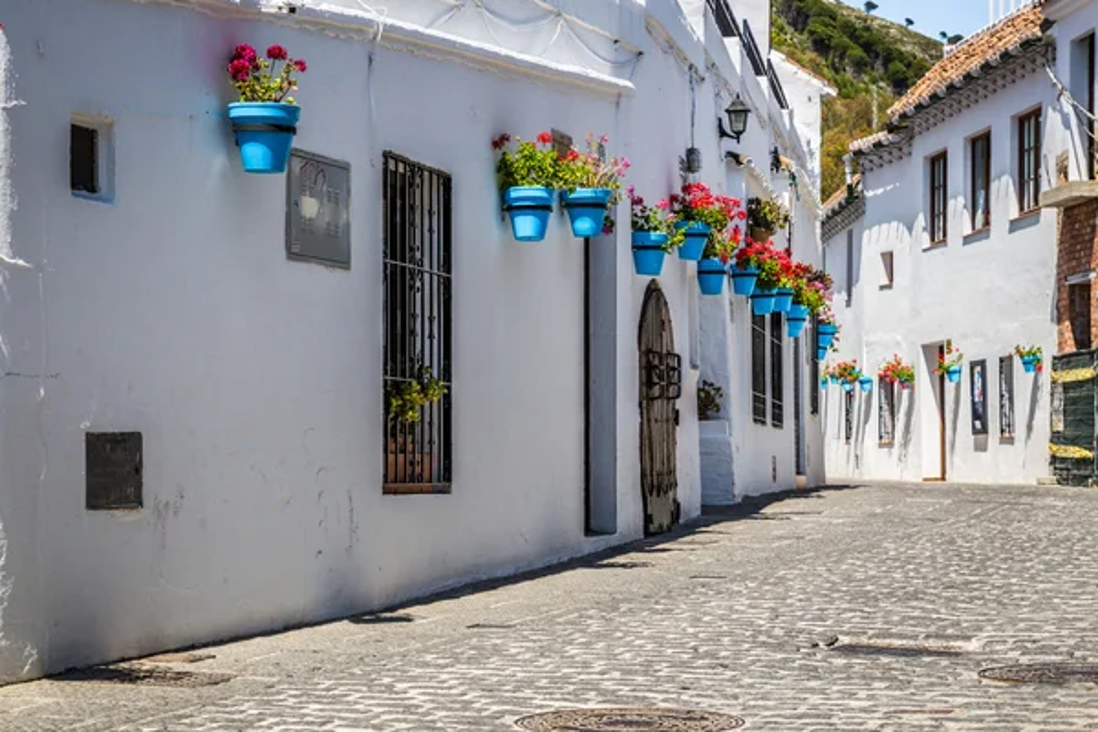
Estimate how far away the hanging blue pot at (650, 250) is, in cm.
1559.4
